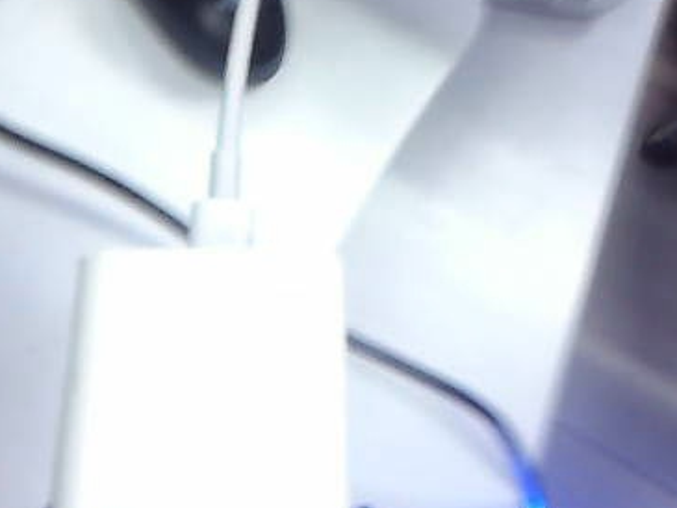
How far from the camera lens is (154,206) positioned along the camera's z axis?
0.34m

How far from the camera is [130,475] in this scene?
0.08m

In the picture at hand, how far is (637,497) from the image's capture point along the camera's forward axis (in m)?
1.28

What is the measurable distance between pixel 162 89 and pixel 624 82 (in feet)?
1.02

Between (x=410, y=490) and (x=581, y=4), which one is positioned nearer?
(x=410, y=490)

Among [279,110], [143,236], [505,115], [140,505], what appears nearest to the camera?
[140,505]

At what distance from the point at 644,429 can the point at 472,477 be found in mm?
1047

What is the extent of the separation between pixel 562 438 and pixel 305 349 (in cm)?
127.2

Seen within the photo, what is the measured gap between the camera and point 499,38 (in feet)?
1.70

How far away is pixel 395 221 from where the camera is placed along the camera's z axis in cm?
43.6

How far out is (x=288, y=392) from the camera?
89 millimetres

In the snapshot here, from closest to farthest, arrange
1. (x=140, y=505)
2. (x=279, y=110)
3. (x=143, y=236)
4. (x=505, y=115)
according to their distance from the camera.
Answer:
1. (x=140, y=505)
2. (x=143, y=236)
3. (x=279, y=110)
4. (x=505, y=115)

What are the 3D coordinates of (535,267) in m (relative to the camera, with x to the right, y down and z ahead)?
(0.105, 0.007, 0.459)

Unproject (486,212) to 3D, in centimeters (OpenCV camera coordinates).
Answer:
(8.1, -2.3, 46.3)

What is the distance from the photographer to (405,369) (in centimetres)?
40.4

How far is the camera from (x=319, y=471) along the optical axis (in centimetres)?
8.6

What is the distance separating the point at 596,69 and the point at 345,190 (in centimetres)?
24.1

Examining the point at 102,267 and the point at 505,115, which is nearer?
the point at 102,267

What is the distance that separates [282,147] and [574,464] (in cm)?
103.8

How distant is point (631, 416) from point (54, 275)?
1.20 metres

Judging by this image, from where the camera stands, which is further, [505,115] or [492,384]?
[505,115]

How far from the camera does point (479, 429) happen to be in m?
0.41

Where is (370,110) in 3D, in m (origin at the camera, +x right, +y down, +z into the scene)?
(0.015, -0.068, 0.396)
